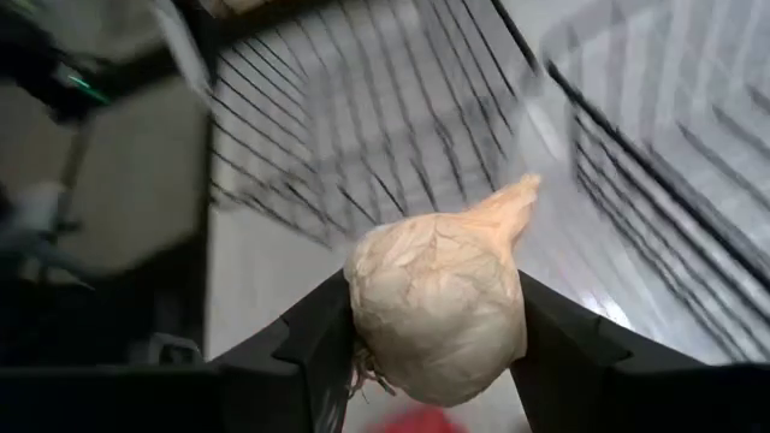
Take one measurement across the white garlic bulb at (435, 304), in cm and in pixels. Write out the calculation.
Real size: about 4.2 cm
Opposite edges: (428, 403), (443, 213)
Size in the image = sqrt((443 - 428)^2 + (403 - 213)^2) = 191 px
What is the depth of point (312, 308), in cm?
7.9
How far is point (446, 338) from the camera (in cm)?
7.9
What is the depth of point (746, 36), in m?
0.33
